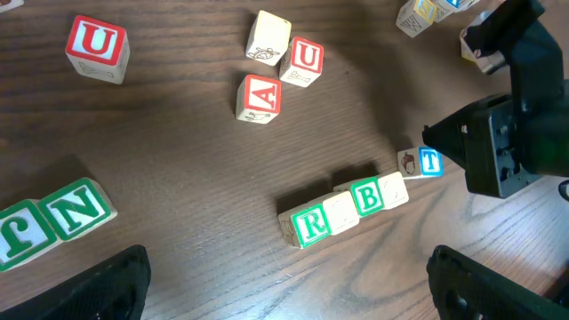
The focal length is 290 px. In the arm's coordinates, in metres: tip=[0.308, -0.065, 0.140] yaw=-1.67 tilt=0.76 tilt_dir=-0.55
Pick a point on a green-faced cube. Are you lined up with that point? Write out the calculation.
Green-faced cube: at (77, 208)
Going straight down, the gripper lands at: (212, 239)
Offset right in the image ≈ -0.087 m
Offset up in the image ≈ 0.019 m
Image right, in the arm's axes = (cos(yaw), sin(yaw)) = (cos(-1.67), sin(-1.67)) = (-0.099, -0.995)
Image up, in the arm's axes = (-sin(yaw), cos(yaw)) = (0.995, -0.099)
Move = offset right * image right + offset up * image up = -0.087 * (-0.099, -0.995) + 0.019 * (0.995, -0.099) = (0.028, 0.085) m
Target = tip + move = (0.308, -0.065) + (0.028, 0.085) = (0.336, 0.020) m
Length of the move = sqrt(0.028^2 + 0.085^2) = 0.089 m
Lined up (within 0.02 m)? 0.089 >= 0.02, so no
